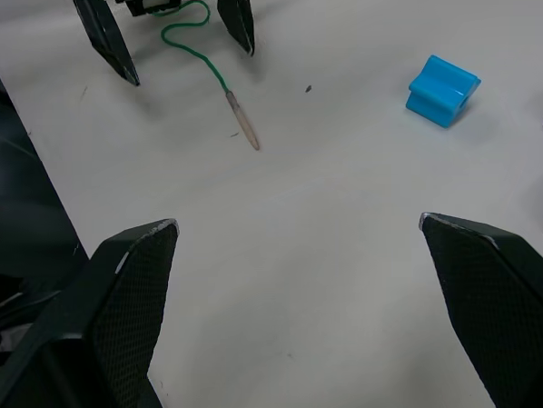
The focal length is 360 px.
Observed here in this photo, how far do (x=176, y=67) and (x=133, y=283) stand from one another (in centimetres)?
22.2

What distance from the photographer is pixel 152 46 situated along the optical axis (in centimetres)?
27.0

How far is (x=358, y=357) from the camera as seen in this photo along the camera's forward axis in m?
0.135

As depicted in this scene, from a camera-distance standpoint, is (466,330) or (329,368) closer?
(466,330)

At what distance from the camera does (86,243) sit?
0.178 meters

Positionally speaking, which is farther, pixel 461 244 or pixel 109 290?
pixel 461 244

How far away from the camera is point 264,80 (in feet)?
0.801

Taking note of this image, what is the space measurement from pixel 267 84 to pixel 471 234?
0.629 feet

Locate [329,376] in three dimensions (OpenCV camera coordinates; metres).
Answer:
(0.022, 0.066, 0.136)

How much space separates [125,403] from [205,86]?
0.699ft

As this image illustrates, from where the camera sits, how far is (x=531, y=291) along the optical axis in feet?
0.204

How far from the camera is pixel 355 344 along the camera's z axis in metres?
0.139

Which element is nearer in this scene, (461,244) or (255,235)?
(461,244)

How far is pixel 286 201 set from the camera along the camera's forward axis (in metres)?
0.188

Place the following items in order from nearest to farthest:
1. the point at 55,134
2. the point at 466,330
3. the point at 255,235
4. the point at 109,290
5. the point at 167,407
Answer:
1. the point at 109,290
2. the point at 466,330
3. the point at 167,407
4. the point at 255,235
5. the point at 55,134

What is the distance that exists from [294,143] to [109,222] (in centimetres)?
11.2

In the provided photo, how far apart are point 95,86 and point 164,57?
5.4 cm

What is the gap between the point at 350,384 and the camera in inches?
5.14

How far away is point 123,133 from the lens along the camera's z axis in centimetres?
22.0

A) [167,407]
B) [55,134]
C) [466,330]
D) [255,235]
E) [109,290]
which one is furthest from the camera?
[55,134]

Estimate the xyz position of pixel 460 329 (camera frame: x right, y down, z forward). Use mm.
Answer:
(45, 30, 84)

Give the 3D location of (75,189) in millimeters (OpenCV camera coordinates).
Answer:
(-110, -8, 197)

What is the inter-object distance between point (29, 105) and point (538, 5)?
0.402 metres
